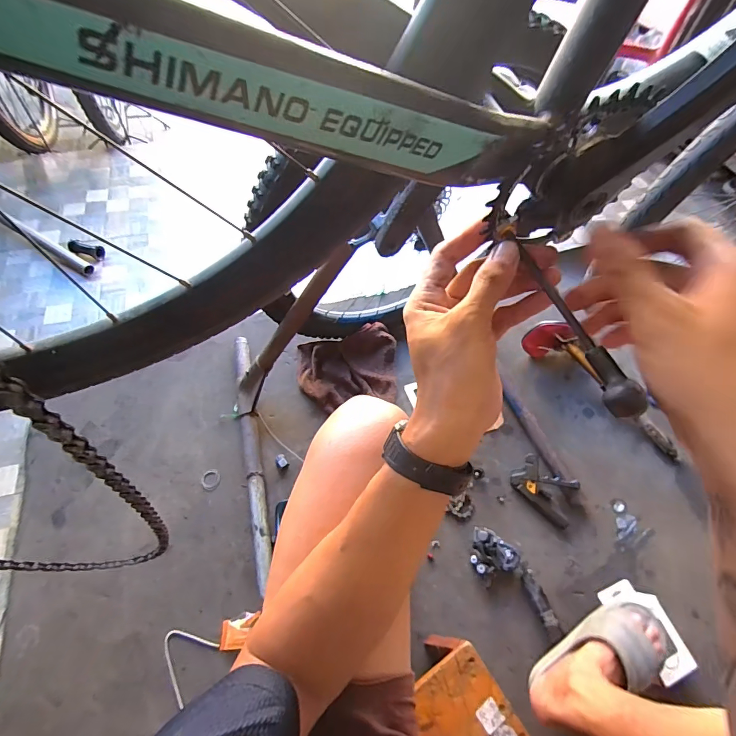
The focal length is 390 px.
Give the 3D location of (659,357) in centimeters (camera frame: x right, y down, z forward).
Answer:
(15.4, -0.5, 20.6)

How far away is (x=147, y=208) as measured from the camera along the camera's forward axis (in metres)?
1.48

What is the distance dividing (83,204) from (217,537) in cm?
127.0

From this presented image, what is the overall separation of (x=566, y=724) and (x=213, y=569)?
0.67 metres

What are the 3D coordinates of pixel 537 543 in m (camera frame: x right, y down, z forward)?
(0.377, 0.391, 0.871)

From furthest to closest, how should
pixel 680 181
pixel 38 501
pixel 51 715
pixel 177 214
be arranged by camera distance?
1. pixel 177 214
2. pixel 38 501
3. pixel 51 715
4. pixel 680 181

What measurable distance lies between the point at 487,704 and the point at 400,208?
25.86 inches

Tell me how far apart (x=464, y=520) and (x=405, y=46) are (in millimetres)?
873

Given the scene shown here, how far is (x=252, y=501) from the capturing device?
84.3cm

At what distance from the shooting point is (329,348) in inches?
42.15

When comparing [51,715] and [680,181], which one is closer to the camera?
[680,181]

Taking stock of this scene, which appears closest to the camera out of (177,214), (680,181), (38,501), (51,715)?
(680,181)

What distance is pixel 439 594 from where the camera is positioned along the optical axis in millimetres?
812

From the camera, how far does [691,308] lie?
0.20 m

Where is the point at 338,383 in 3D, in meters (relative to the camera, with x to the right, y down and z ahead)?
(-0.077, 0.040, 1.022)

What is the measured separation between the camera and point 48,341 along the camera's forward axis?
277 millimetres

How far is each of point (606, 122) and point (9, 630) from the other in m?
1.09

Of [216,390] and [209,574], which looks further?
[216,390]

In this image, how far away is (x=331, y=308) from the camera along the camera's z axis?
0.98 m

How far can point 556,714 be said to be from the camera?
0.59 m

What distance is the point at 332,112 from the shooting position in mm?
137

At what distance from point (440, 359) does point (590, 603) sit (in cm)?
84.8

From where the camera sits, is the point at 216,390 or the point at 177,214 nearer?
the point at 216,390
